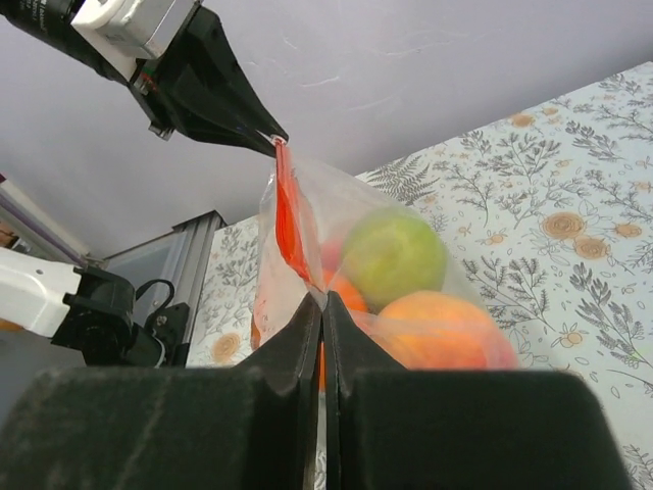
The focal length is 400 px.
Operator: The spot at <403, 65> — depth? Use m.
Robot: Around 0.576 m.
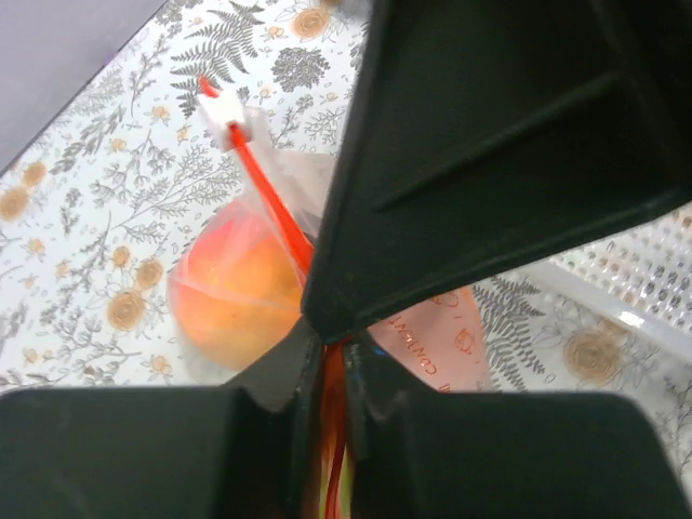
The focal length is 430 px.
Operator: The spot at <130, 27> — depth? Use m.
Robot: Around 0.513 m.
